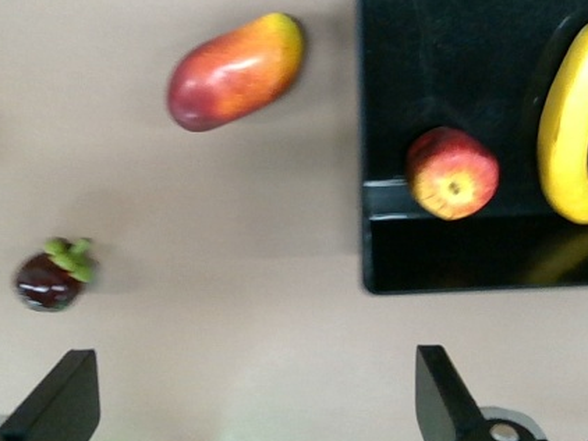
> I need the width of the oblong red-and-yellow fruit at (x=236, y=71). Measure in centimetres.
That'd be about 6.2 centimetres.
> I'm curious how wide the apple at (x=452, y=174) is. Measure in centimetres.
About 7.6 centimetres.
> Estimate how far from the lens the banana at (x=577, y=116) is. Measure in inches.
About 17.1 inches from the camera.
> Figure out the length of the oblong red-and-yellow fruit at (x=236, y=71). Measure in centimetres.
11.9 centimetres.
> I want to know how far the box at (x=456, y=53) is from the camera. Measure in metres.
Roughly 0.447 metres.
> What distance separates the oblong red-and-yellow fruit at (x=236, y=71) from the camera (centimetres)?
The depth is 40.0 centimetres.
